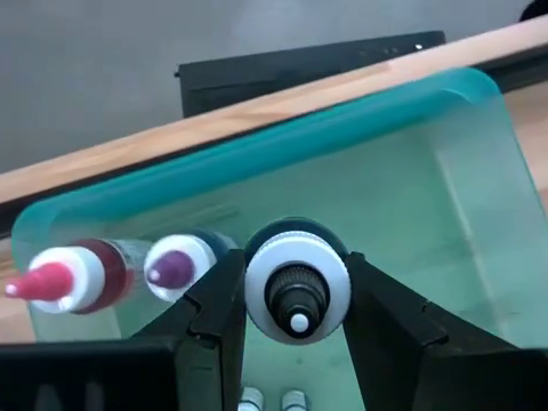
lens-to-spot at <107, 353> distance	0.03 m
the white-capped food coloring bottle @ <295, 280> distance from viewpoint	0.09 m
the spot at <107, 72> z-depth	1.10 m
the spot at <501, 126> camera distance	0.25 m
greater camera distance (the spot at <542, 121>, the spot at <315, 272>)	the spot at <542, 121>
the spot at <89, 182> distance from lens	0.25 m
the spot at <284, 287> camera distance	0.08 m
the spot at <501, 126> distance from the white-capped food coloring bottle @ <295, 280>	0.23 m
